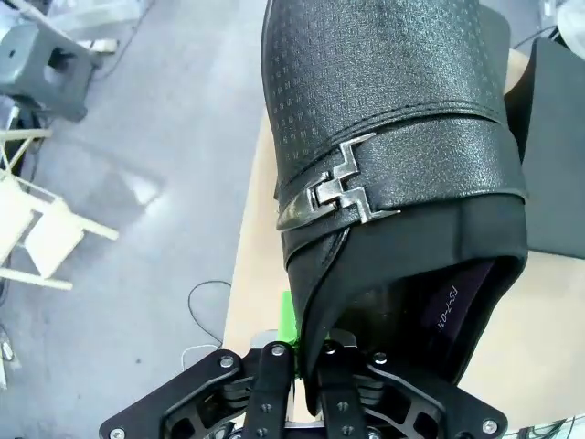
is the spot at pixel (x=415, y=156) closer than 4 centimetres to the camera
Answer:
no
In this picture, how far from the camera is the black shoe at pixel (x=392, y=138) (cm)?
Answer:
Close to 8.0 centimetres.
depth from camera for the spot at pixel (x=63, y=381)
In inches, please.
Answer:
Its depth is about 50.7 inches.
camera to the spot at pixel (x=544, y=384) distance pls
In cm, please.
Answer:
Close to 38.1 centimetres.
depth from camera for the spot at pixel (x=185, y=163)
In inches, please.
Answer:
The spot at pixel (x=185, y=163) sits about 48.8 inches away.
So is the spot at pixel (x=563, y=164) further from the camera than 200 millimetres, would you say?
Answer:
yes
